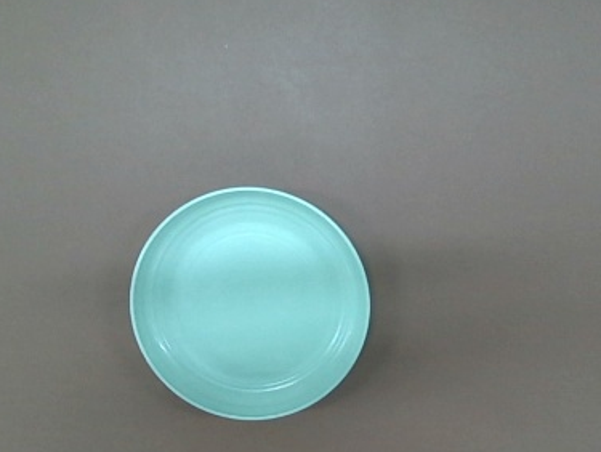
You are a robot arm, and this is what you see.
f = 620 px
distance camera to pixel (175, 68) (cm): 51.0
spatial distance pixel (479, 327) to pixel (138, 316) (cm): 29.2
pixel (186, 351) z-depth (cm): 52.5
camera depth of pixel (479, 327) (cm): 53.4
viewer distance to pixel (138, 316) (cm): 50.8
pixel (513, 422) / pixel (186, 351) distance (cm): 29.9
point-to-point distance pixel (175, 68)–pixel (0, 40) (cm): 14.0
